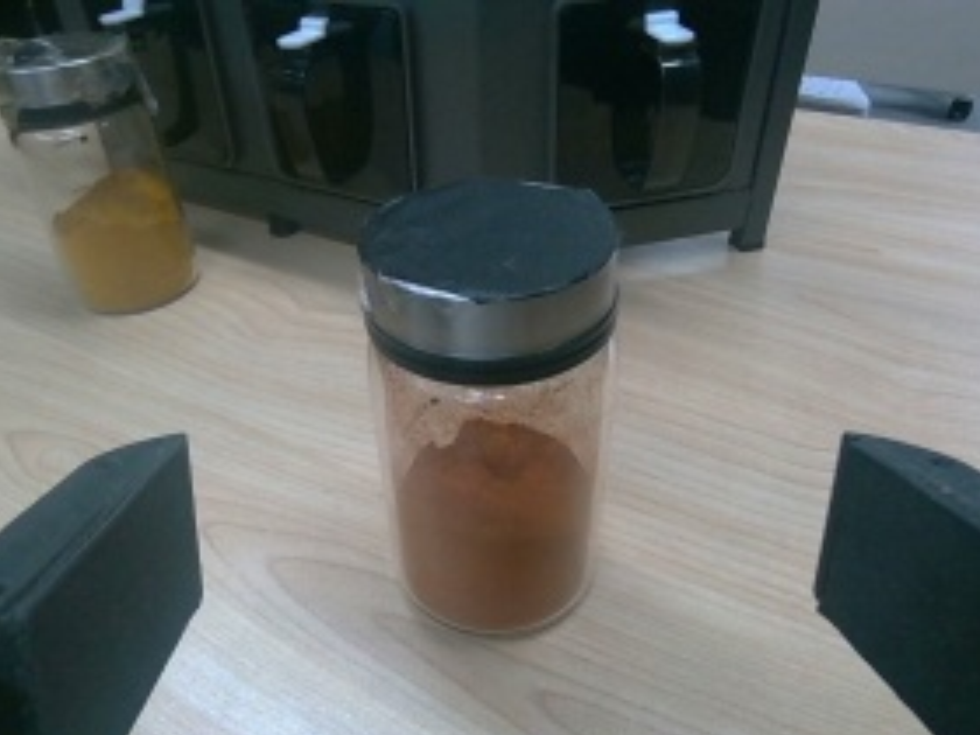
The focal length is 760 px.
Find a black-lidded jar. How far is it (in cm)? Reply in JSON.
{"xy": [488, 253], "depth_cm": 16.6}
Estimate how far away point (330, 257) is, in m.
0.41
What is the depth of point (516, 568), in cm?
20.3
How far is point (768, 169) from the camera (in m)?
0.36
